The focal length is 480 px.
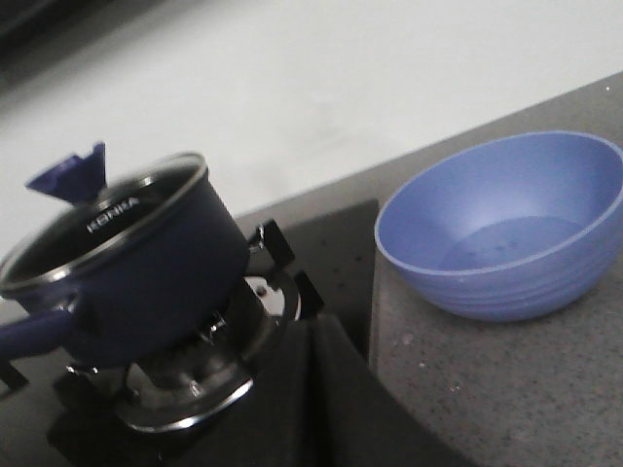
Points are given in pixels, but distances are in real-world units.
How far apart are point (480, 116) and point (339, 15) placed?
20.4 cm

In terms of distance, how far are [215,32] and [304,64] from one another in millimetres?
107

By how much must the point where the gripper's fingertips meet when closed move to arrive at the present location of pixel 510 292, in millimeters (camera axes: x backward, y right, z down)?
(-126, 98, 3)

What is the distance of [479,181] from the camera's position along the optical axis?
1.196 ft

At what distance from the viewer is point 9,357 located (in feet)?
0.854

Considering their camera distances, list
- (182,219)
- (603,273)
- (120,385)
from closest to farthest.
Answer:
(603,273) → (182,219) → (120,385)

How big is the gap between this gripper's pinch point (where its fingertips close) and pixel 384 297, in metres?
0.267

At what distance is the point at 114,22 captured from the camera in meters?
0.556

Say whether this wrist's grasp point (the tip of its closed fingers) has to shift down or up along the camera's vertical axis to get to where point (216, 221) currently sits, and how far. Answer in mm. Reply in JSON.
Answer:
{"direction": "up", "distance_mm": 33}

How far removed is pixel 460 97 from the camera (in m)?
0.565

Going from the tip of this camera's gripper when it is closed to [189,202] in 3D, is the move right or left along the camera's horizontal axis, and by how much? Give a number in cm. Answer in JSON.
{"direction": "left", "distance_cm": 8.5}

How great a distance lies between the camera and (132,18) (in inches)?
21.74

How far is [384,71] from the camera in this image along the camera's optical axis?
1.826ft

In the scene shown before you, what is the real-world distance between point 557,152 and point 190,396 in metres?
0.315

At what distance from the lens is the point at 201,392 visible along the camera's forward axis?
1.177 ft

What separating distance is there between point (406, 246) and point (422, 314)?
0.166 feet

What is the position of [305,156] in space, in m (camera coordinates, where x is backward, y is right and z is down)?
(-0.617, -0.013, -0.087)

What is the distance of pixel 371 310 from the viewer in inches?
14.48

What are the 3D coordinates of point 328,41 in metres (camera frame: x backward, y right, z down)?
(-0.545, 0.015, -0.208)

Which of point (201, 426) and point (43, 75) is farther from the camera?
point (43, 75)

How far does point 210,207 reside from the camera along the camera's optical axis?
13.31 inches

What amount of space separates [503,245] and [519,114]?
251 millimetres

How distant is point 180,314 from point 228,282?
0.040 metres

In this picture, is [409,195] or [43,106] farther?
[43,106]

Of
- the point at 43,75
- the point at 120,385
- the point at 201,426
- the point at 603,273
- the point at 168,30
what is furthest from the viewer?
the point at 43,75

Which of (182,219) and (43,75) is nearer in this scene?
(182,219)

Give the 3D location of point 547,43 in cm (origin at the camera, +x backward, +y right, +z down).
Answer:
(-53.0, 25.6, -19.9)
